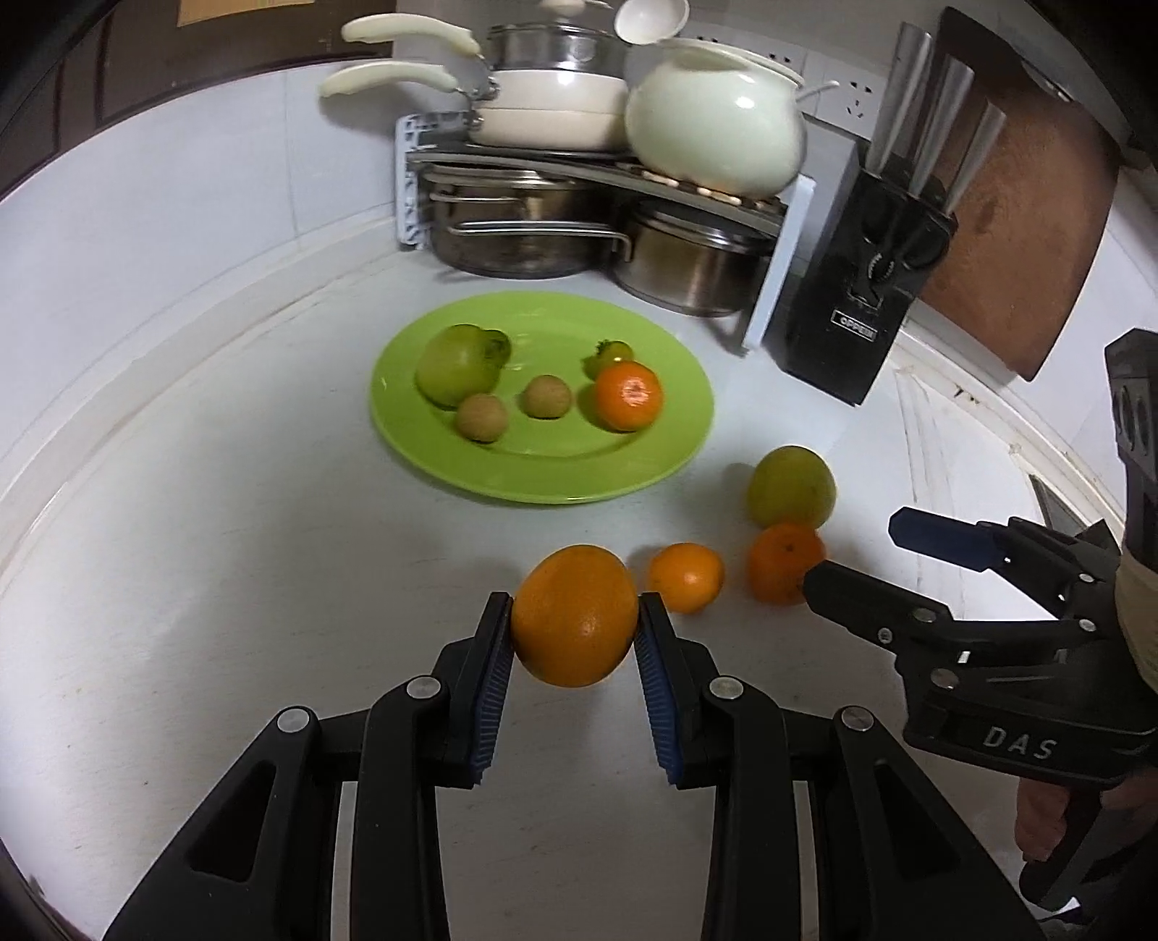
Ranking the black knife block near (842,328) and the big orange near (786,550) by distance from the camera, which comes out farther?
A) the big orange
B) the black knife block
B
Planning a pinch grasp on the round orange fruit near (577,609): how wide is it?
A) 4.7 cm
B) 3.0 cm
B
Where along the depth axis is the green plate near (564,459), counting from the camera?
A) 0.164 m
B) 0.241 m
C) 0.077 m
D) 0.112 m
B
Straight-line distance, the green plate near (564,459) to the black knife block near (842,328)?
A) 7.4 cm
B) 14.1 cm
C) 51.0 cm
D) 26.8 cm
D
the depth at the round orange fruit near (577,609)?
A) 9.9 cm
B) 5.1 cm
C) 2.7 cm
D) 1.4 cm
A
